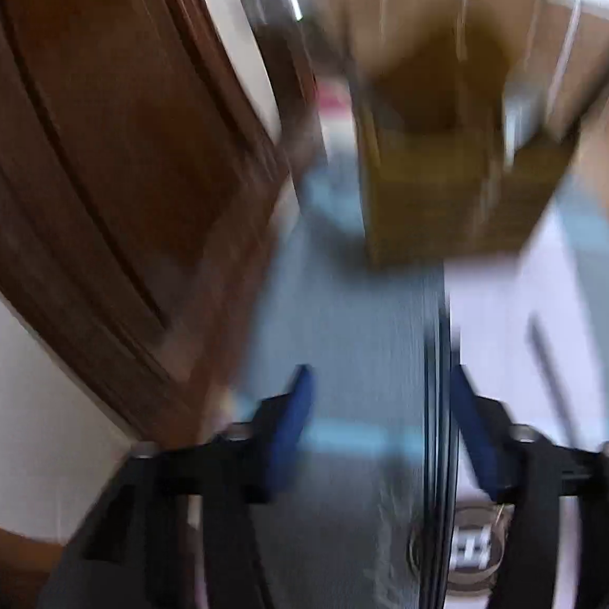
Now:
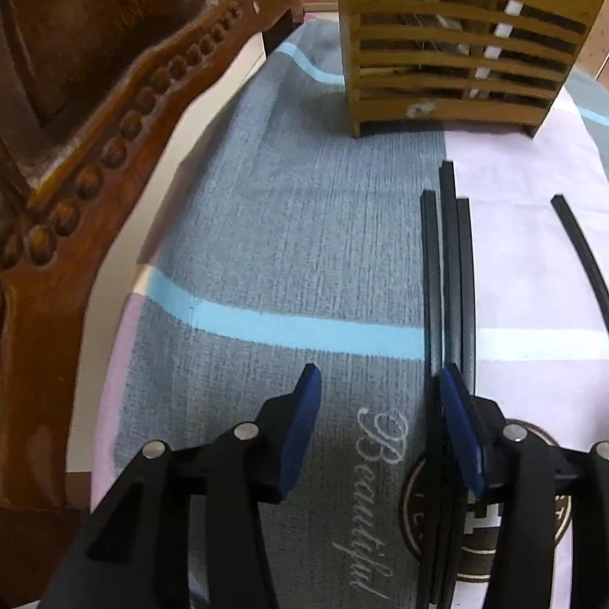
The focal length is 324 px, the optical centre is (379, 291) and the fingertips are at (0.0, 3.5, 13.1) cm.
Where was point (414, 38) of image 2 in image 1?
[420, 206]
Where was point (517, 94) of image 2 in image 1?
[505, 224]
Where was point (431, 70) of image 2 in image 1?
[434, 225]
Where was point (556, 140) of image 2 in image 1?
[538, 253]
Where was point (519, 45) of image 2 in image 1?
[503, 195]
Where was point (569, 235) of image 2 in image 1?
[539, 347]
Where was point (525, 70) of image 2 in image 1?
[509, 212]
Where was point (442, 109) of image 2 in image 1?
[443, 247]
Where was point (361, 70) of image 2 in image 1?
[378, 234]
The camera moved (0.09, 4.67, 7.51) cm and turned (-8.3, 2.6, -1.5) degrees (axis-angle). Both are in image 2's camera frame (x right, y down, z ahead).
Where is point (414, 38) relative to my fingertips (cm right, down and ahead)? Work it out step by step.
In image 1: (420, 206)
Lens distortion: too large to triangulate
Estimated depth ≈ 13.7 cm
Right of the camera ≈ 1.9 cm
Down from the camera ≈ -13.9 cm
Offset = (right, down, depth) - fingertips = (1.9, -13.9, 13.7) - (0.0, 3.5, 13.1) = (1.9, -17.4, 0.6) cm
Is that point where the fingertips would close? no
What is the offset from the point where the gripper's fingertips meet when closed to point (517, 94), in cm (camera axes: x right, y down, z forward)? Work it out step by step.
In image 1: (505, 224)
Lens distortion: too large to triangulate
Estimated depth ≈ 18.4 cm
Right of the camera ≈ 9.8 cm
Down from the camera ≈ -14.0 cm
Offset = (right, down, depth) - fingertips = (9.8, -14.0, 18.4) - (0.0, 3.5, 13.1) = (9.8, -17.5, 5.3) cm
Is that point where the fingertips would close? no
